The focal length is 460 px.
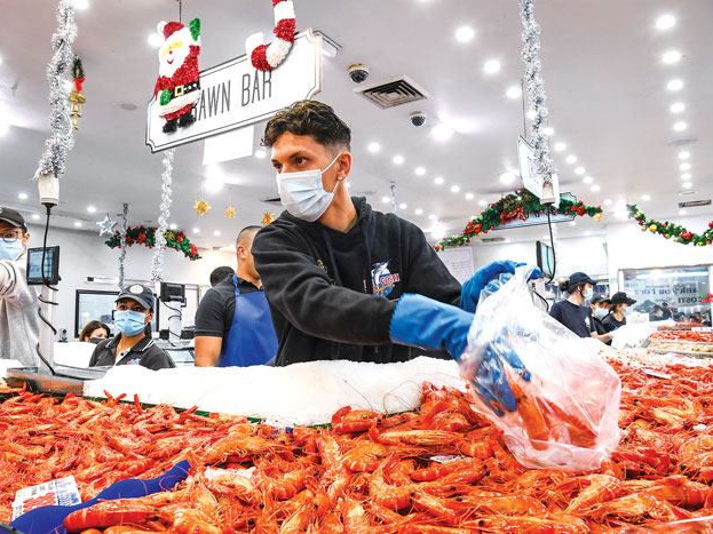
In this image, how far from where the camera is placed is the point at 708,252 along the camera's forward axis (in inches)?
543

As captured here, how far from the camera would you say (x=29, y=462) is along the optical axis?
110 cm

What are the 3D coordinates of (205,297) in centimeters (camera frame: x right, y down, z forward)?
(-98, 20, 297)

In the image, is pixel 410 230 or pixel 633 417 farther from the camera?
pixel 410 230

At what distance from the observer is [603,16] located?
4644mm

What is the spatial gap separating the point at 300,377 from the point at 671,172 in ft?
36.2

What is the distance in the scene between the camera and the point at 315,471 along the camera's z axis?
0.94 meters

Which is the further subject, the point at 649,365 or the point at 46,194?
the point at 649,365

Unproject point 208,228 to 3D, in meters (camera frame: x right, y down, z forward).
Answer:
(-4.51, -1.19, 13.99)

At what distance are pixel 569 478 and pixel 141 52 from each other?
5.53 meters

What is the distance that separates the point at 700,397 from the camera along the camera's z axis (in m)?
1.64

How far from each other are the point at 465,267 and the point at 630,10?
503 inches

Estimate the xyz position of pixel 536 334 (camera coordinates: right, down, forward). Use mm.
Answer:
(349, 132, 916)

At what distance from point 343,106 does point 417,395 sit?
577cm

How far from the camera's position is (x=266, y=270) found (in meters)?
1.38

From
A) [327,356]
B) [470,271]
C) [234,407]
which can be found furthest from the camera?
[470,271]

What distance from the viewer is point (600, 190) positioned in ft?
36.7

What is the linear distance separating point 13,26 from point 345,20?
10.5 ft

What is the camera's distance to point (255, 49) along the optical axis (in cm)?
243

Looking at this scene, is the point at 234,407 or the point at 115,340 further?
the point at 115,340

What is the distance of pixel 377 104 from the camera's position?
6.31 m

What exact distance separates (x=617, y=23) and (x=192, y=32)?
4241 mm

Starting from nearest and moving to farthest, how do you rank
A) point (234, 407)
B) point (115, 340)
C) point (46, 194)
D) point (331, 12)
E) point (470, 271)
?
point (234, 407) < point (46, 194) < point (115, 340) < point (331, 12) < point (470, 271)
